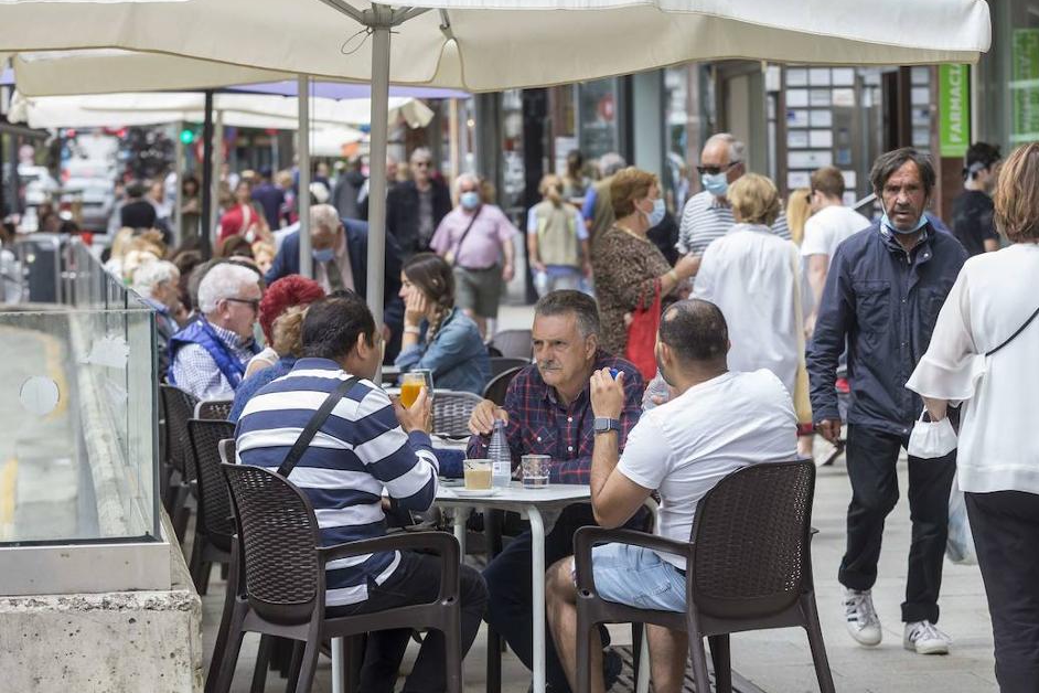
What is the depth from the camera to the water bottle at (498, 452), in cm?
1193.5
